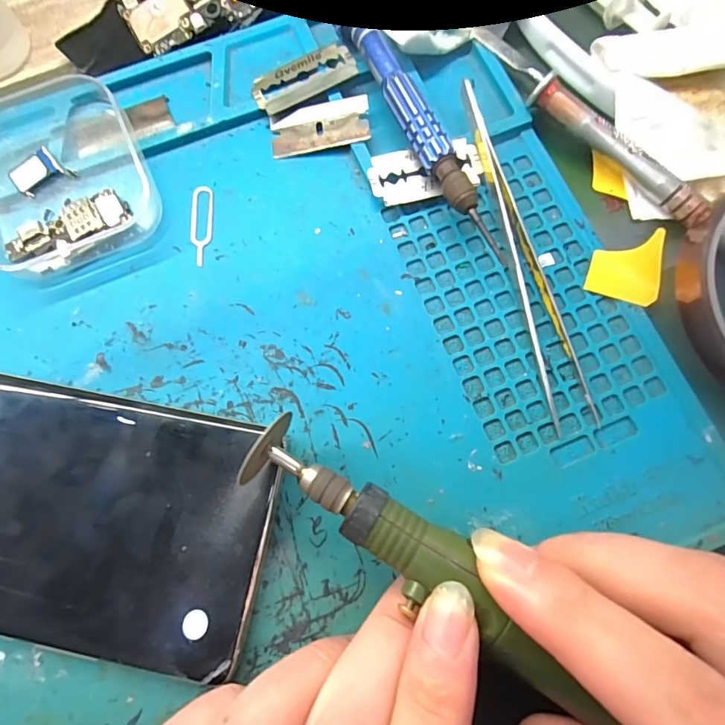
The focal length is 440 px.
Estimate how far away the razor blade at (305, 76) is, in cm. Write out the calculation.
Edge pixels: (256, 103), (353, 56)
True span across the line of sight ≈ 4.3 cm
Span in the image = sqrt((353 - 256)^2 + (103 - 56)^2) = 108 px
Depth = focal length * true span / span in the image = 440 * 4.3 / 108 = 17.5 cm
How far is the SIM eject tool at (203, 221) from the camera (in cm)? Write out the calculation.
Edge pixels: (203, 185), (200, 267)
True span across the line of sight ≈ 3.1 cm
Span in the image = sqrt((203 - 200)^2 + (267 - 185)^2) = 82 px
Depth = focal length * true span / span in the image = 440 * 3.1 / 82 = 16.6 cm
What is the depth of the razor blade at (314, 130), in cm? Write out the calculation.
Edge pixels: (272, 141), (368, 121)
True span across the line of sight ≈ 3.8 cm
Span in the image = sqrt((368 - 272)^2 + (141 - 121)^2) = 98 px
Depth = focal length * true span / span in the image = 440 * 3.8 / 98 = 17.1 cm
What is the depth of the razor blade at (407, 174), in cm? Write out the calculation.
Edge pixels: (370, 185), (480, 160)
True span across the line of sight ≈ 4.3 cm
Span in the image = sqrt((480 - 370)^2 + (185 - 160)^2) = 113 px
Depth = focal length * true span / span in the image = 440 * 4.3 / 113 = 16.7 cm
